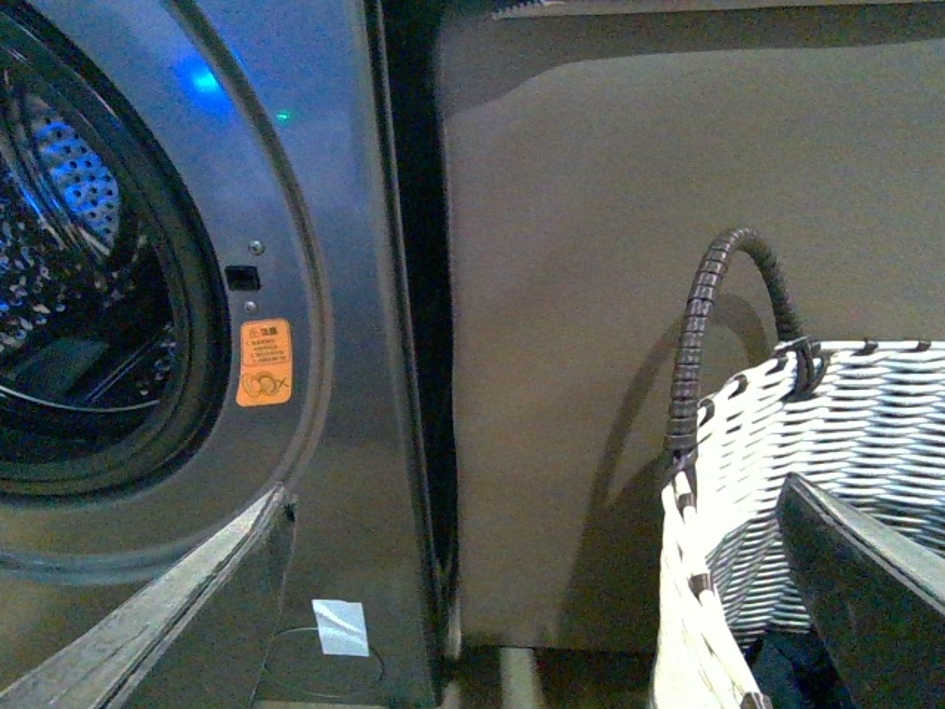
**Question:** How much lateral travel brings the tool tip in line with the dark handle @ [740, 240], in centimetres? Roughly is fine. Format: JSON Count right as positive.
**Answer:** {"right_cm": 11}

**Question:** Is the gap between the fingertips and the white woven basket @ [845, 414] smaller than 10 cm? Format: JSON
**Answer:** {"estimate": false}

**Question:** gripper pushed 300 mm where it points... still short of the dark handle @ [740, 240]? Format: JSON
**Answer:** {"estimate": false}

